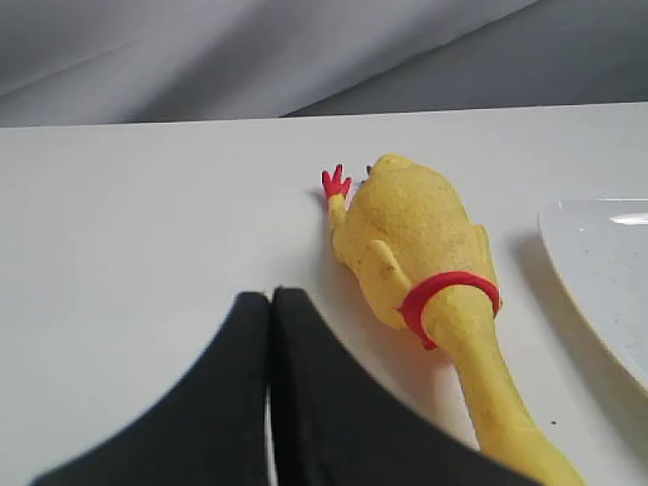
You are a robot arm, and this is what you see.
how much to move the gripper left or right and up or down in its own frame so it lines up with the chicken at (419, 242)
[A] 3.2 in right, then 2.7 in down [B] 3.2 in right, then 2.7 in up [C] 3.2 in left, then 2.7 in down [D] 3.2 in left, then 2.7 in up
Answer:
[A] 3.2 in right, then 2.7 in down
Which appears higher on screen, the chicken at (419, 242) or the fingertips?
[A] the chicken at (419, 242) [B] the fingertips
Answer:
[A] the chicken at (419, 242)
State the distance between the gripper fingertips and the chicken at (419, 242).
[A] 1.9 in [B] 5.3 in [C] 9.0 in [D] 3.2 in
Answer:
[C] 9.0 in
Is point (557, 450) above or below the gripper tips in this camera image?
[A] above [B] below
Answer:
[B] below
